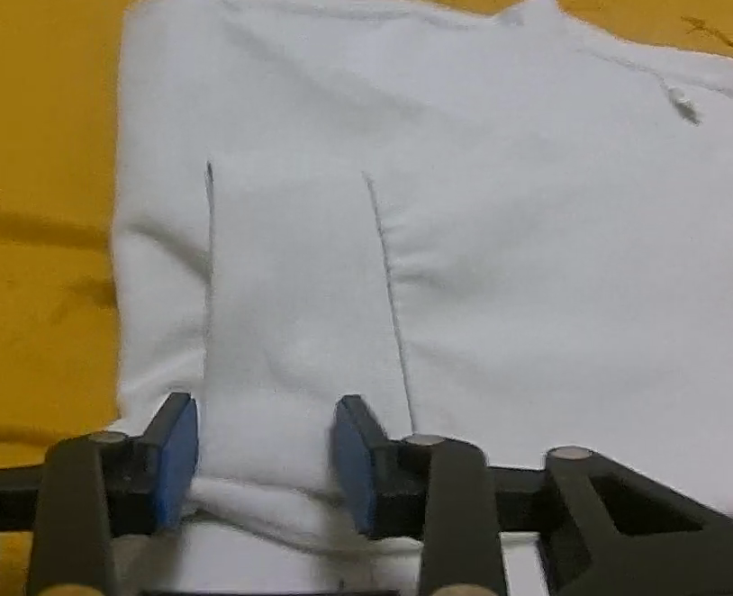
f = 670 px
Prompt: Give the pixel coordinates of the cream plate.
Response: I don't see any cream plate in this image.

